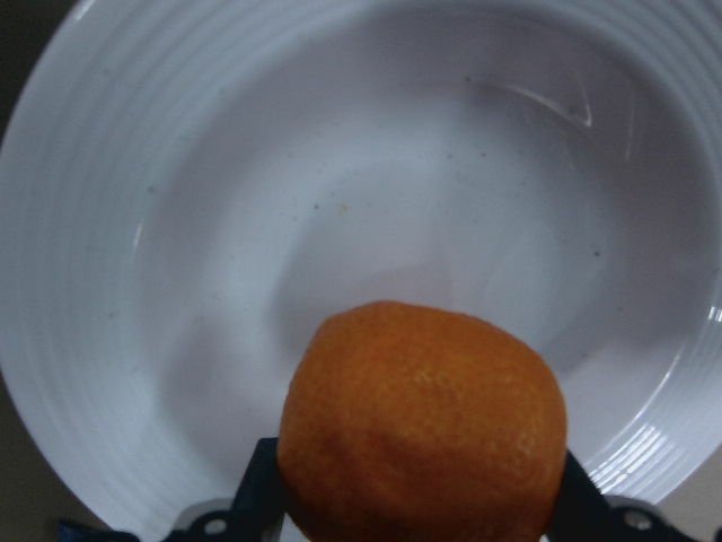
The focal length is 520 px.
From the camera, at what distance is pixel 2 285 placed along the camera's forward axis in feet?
0.37

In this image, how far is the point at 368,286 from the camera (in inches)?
6.55

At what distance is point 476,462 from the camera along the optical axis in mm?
121

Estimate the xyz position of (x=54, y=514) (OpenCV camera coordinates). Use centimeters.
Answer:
(-11.3, 8.8, 19.1)

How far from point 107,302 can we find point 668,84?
144 mm

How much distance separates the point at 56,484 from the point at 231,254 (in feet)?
0.37

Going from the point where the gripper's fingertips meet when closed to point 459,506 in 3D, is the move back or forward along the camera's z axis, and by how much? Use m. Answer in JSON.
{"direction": "back", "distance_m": 0.040}

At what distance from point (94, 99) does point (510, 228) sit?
0.390 ft

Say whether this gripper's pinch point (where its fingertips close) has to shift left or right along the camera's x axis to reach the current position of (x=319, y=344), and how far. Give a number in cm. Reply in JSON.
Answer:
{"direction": "left", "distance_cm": 2.4}

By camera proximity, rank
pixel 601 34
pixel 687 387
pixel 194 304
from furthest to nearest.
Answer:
pixel 687 387 > pixel 194 304 > pixel 601 34

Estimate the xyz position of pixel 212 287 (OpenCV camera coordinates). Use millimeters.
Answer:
(-43, 4, 148)

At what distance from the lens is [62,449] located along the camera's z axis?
13.6 centimetres

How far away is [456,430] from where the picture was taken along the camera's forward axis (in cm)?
12.3

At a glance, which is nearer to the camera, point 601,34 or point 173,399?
point 601,34

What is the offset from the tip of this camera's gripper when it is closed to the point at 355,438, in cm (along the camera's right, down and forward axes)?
(-1.4, -1.8, -3.6)

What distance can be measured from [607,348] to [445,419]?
8.2cm

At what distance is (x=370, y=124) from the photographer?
14.5cm

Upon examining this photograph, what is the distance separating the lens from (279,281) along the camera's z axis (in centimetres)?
16.1

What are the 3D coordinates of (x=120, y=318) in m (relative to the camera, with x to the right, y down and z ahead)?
(-0.061, 0.011, 0.131)

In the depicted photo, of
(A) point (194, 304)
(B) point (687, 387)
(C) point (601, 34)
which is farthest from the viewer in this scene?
(B) point (687, 387)

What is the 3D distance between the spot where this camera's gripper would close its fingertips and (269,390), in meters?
0.05

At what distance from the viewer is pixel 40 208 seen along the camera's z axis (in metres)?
0.11

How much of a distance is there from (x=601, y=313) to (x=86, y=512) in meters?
0.20

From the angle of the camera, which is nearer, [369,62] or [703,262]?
[369,62]

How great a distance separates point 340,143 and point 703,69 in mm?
90

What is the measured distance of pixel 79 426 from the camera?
0.14 metres
